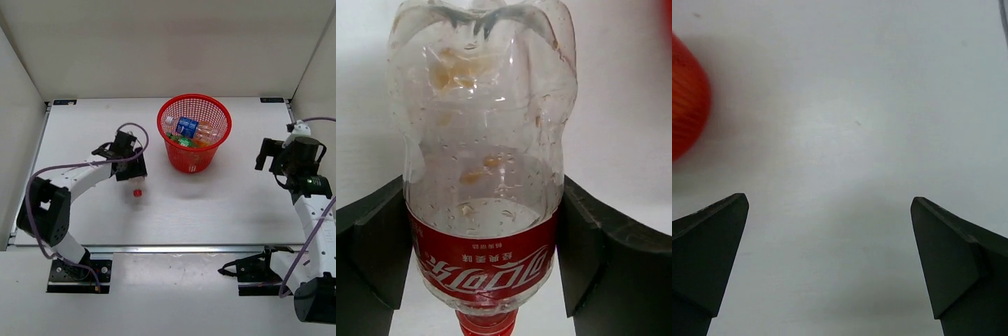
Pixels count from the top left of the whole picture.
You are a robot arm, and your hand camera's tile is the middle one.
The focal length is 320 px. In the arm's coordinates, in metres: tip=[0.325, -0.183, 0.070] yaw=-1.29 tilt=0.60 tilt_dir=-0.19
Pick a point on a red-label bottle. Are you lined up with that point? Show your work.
Red-label bottle: pixel (482, 149)
Spot straight below the gripper: (485, 179)
Gap right in the image ~ -0.011 m
Gap up in the image ~ 0.031 m
Image right, in the arm's axes = (cos(yaw), sin(yaw)) = (cos(-1.29), sin(-1.29)) = (0.277, -0.961)
Image up, in the arm's axes = (-sin(yaw), cos(yaw)) = (0.961, 0.277)
Move = gap right * image right + gap up * image up = -0.011 * (0.277, -0.961) + 0.031 * (0.961, 0.277) = (0.027, 0.019) m
New position = tip + move = (0.325, -0.183) + (0.027, 0.019) = (0.352, -0.164) m
Length of the move = sqrt(0.027**2 + 0.019**2) = 0.033 m
Lined up (within 0.02 m)? 0.033 >= 0.02, so no
